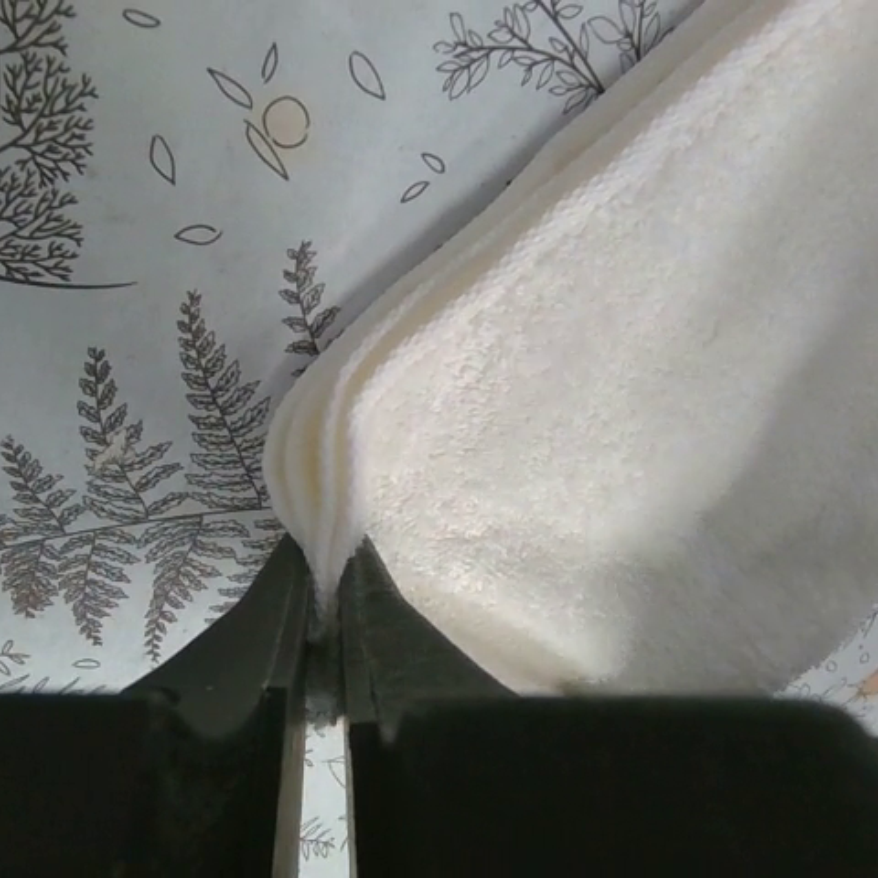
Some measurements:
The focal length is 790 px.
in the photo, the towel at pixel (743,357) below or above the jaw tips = above
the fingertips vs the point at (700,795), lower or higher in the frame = higher
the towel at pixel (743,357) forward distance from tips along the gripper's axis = 4.0 cm
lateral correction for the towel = right
